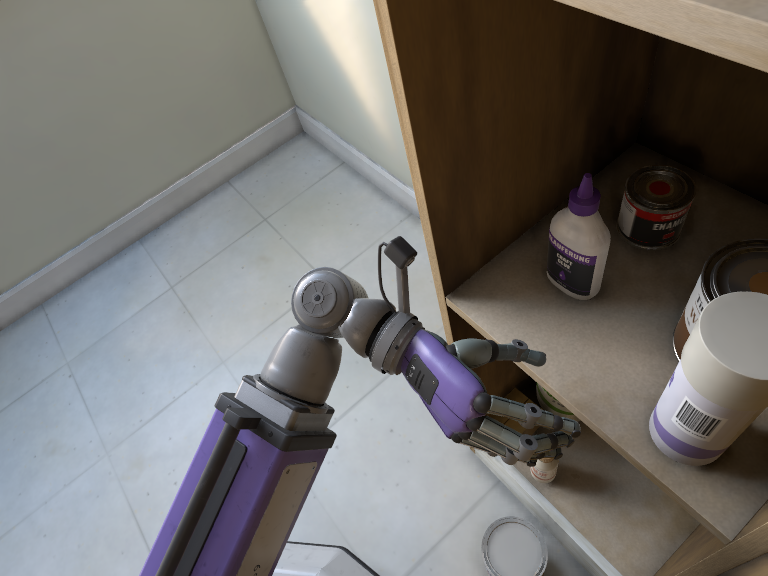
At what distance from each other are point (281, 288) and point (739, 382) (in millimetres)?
1303

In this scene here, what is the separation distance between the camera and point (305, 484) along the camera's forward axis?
0.545 m

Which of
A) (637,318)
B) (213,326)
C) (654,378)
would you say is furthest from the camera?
(213,326)

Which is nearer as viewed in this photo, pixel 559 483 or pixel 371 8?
pixel 559 483

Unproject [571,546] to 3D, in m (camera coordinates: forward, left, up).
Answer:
(0.975, -0.343, -0.472)

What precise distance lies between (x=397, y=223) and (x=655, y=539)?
1.022 m

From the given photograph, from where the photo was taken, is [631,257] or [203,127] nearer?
[631,257]

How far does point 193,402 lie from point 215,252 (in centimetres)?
50.9

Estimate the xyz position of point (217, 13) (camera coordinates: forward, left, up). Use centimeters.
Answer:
(154.8, 48.3, 79.6)

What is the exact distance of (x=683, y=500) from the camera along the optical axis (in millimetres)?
491

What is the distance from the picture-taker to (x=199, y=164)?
1.789 metres

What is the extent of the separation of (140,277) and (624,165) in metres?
1.465

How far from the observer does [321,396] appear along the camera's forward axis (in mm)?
531

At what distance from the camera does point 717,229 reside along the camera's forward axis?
648 millimetres

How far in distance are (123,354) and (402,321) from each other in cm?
128.1

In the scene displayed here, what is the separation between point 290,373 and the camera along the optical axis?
1.692ft

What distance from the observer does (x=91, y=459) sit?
53.17 inches

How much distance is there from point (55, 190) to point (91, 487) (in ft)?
2.770

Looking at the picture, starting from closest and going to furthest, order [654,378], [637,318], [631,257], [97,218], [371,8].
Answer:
[654,378] → [637,318] → [631,257] → [371,8] → [97,218]

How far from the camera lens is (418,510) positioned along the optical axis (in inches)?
44.22

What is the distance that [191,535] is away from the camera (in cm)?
48.0

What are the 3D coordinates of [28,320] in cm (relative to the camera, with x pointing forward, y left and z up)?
(168.1, 111.9, -10.2)

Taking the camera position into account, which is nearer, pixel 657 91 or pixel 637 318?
pixel 637 318
